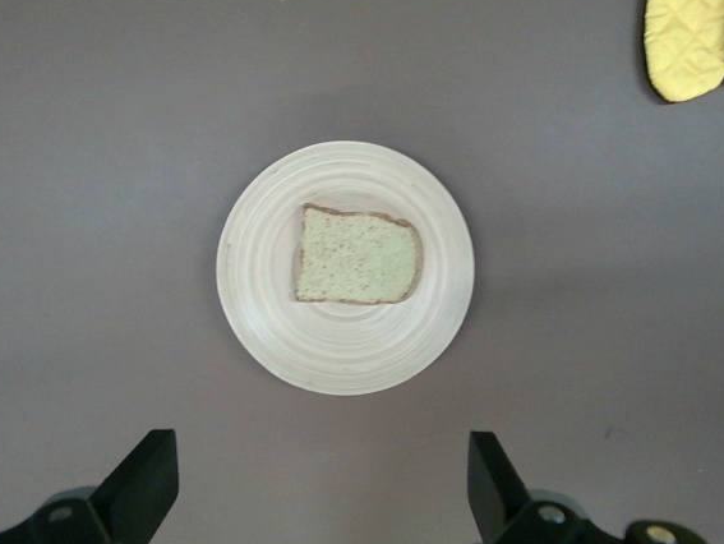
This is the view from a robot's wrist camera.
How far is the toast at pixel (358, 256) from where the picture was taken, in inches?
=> Roughly 23.3 inches.
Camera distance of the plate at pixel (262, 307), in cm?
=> Looks like 60.6 centimeters.
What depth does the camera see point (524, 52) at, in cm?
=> Its depth is about 58.9 centimeters.
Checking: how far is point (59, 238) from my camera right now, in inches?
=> The depth is 23.9 inches.
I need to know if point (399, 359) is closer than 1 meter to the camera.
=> Yes.
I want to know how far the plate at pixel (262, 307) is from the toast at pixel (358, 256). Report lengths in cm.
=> I get 13.4 centimeters.
